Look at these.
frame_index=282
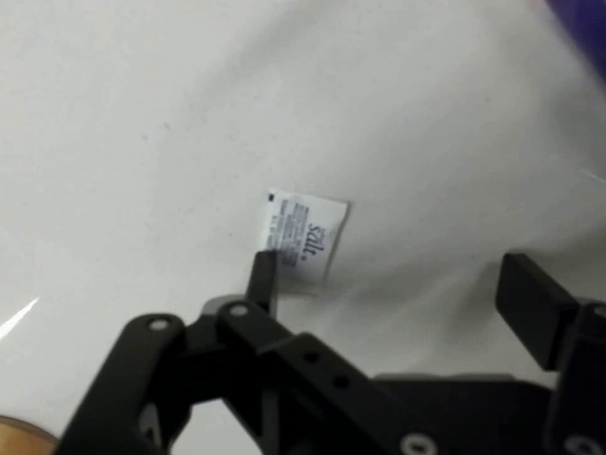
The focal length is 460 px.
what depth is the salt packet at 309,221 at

I'd estimate 155 millimetres.

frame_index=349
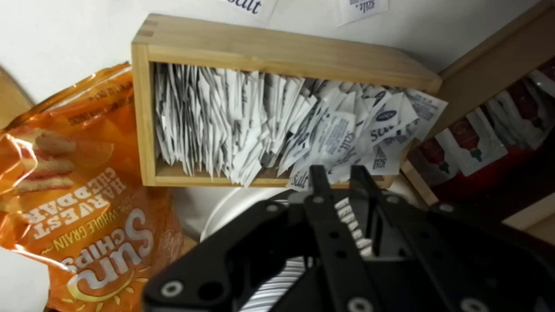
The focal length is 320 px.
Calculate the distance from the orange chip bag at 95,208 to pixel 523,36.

Roughly 322 millimetres.

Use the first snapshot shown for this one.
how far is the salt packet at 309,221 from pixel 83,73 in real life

Best guess: 81 millimetres.

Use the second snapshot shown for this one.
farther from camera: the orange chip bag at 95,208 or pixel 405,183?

Pixel 405,183, I'd say.

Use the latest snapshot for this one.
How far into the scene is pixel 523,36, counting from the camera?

Somewhere near 239 millimetres.

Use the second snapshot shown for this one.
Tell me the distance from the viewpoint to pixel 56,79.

Roughly 208 millimetres.

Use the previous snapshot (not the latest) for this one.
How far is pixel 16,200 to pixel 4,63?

~42 millimetres

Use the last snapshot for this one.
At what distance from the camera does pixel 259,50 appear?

Approximately 174 millimetres.

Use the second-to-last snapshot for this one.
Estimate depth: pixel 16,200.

Somewhere near 149 millimetres.

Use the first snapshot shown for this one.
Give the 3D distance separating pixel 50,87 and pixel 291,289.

Around 99 millimetres.

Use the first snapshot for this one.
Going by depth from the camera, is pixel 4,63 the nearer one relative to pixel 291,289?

yep

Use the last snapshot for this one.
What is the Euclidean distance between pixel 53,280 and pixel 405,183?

About 265 millimetres, straight-line.

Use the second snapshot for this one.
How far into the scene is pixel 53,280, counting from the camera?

It's about 192 millimetres away.

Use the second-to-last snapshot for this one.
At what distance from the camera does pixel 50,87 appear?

It's about 136 millimetres away.

